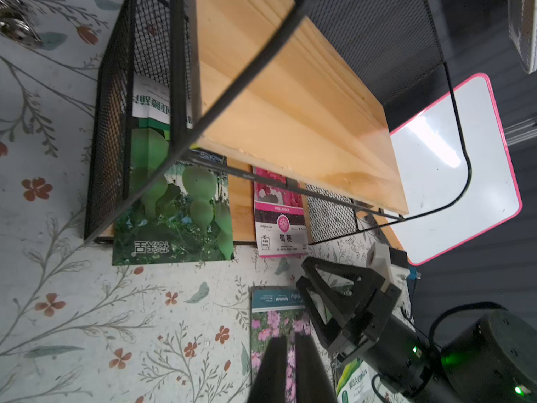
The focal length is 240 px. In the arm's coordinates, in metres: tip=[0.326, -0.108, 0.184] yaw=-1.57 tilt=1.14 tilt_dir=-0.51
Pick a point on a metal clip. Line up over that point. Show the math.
Metal clip: at (17, 21)
Going straight down, the gripper lands at: (138, 340)
Gap right in the picture ≈ -0.144 m
Gap up in the picture ≈ 0.213 m
Picture right, in the arm's axes = (cos(yaw), sin(yaw)) = (cos(-1.57), sin(-1.57)) = (0.001, -1.000)
Picture up, in the arm's axes = (-sin(yaw), cos(yaw)) = (1.000, 0.001)
Move = gap right × picture right + gap up × picture up = -0.144 × (0.001, -1.000) + 0.213 × (1.000, 0.001) = (0.213, 0.144) m
New position = tip + move = (0.326, -0.108) + (0.213, 0.144) = (0.539, 0.036) m
Length of the move = √(0.213² + 0.144²) = 0.257 m
Lined up before the move (within 0.02 m)? 0.257 ≥ 0.02, so no
